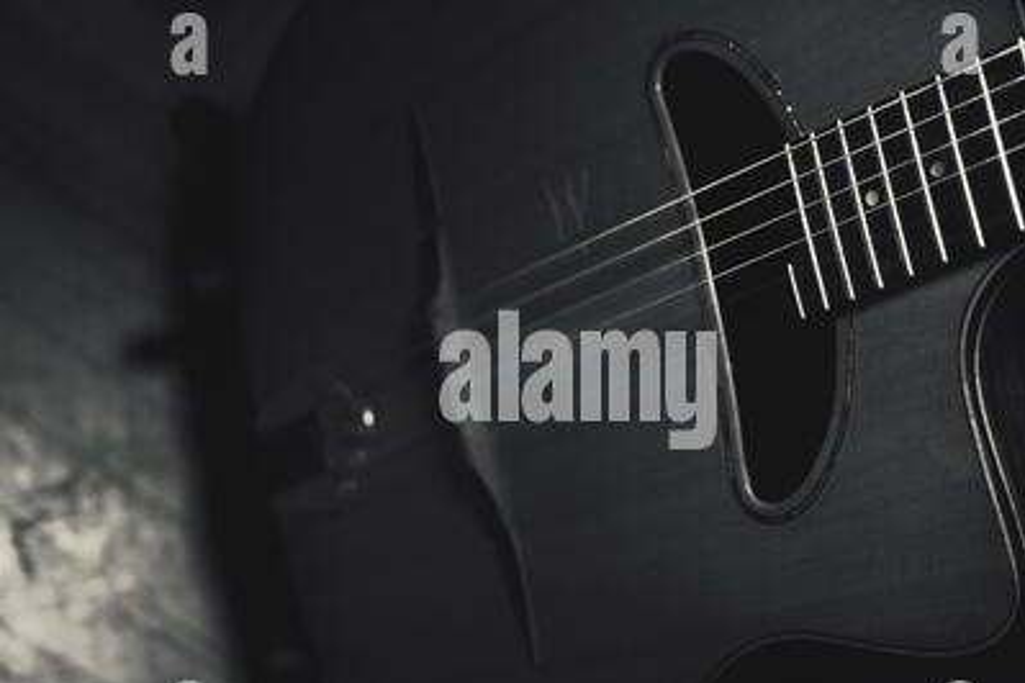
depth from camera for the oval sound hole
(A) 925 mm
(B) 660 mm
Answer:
(B)
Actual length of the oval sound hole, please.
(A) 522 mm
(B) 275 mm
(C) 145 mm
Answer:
(C)
